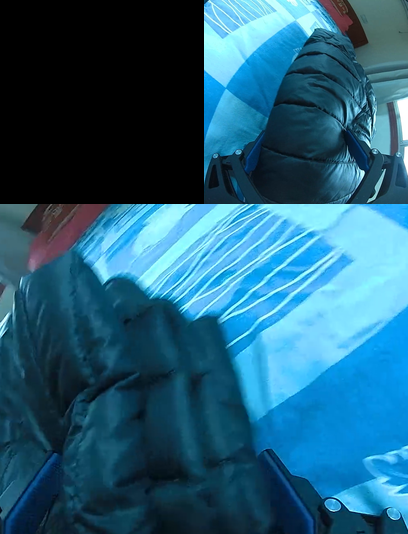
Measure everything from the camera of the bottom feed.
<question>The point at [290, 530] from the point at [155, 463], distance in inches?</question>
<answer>2.4 in</answer>
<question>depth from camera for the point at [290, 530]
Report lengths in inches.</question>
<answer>2.7 in</answer>
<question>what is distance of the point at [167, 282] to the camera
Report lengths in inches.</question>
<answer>8.8 in</answer>
